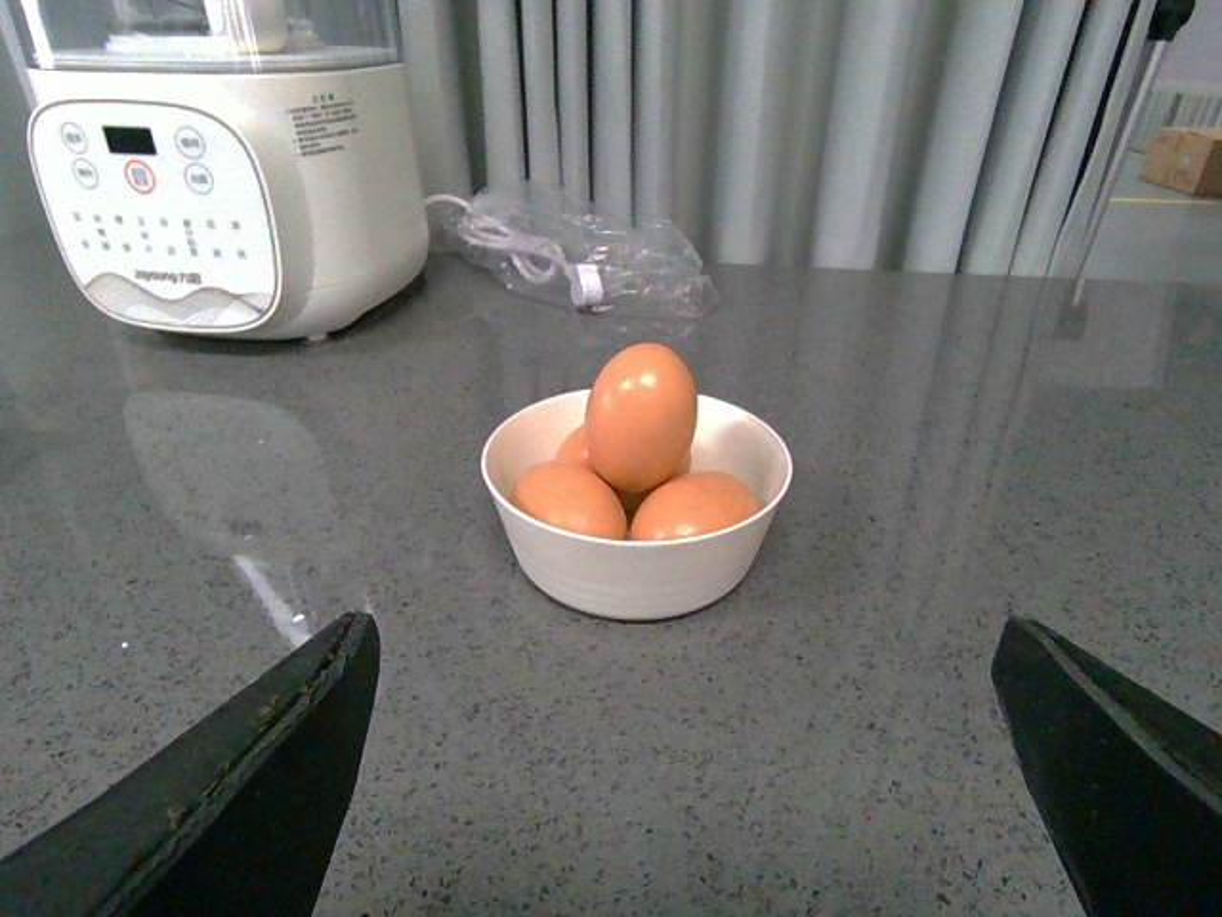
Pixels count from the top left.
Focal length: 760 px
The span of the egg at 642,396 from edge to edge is 4 centimetres.
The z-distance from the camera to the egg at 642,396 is 27 centimetres.
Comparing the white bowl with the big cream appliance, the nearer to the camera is the white bowl.
